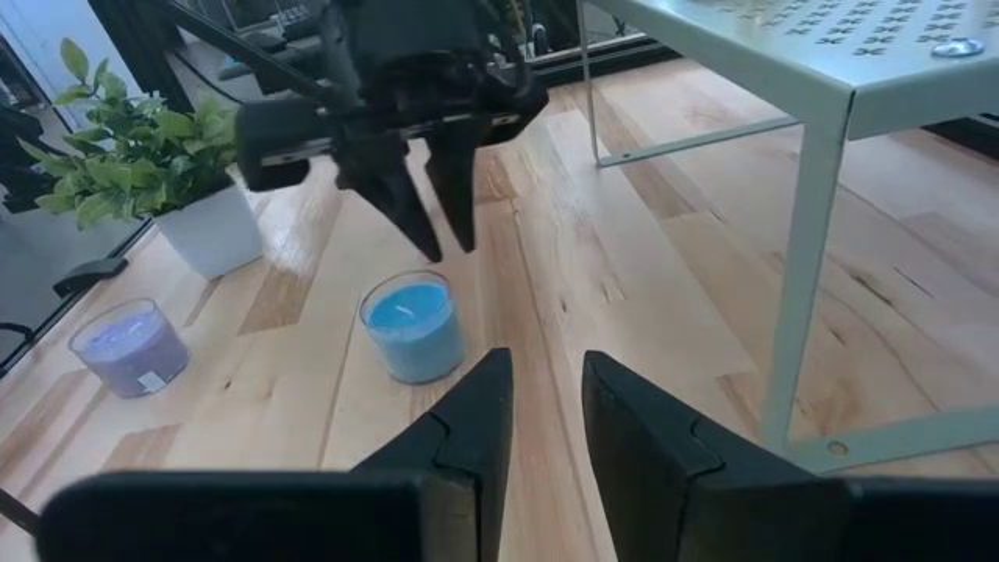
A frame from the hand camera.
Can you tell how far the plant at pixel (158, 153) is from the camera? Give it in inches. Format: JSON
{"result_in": 14.2}
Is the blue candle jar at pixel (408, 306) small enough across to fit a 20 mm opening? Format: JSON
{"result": false}
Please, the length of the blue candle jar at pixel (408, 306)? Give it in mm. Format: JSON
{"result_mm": 66}
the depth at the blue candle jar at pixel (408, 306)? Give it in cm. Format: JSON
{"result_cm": 28.2}
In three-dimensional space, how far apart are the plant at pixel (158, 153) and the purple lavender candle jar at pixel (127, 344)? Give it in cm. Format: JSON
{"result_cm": 13.9}
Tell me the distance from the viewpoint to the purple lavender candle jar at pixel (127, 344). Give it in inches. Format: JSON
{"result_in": 12.5}
